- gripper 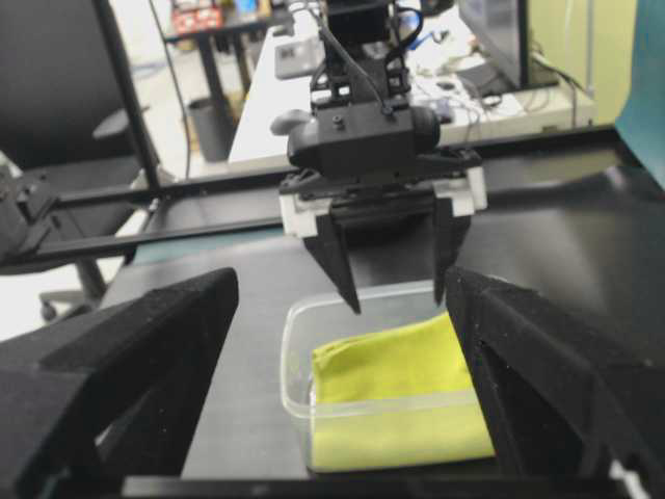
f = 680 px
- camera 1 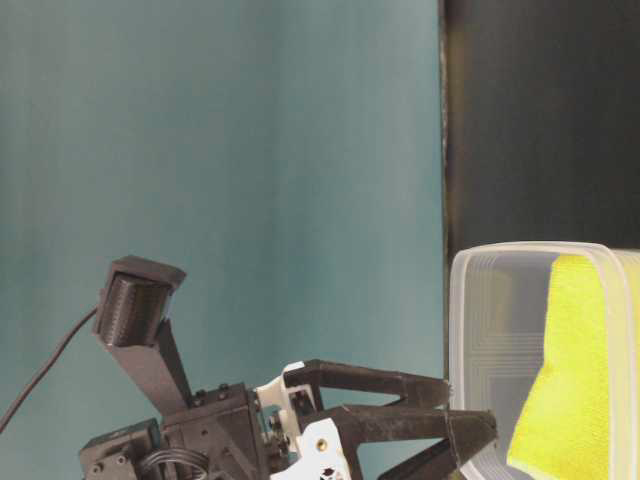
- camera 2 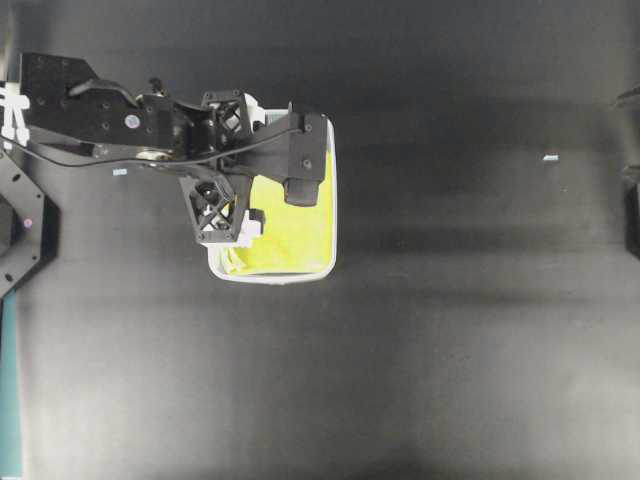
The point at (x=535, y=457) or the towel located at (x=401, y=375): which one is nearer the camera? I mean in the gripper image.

point at (x=535, y=457)

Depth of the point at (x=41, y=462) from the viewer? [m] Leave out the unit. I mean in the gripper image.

0.080

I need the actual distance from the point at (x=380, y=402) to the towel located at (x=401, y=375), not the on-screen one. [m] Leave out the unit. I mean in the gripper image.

0.048

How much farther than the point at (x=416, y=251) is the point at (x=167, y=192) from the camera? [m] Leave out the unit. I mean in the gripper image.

0.232

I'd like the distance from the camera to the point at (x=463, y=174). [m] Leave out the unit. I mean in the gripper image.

0.454

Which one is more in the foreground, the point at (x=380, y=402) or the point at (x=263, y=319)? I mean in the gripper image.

point at (x=380, y=402)

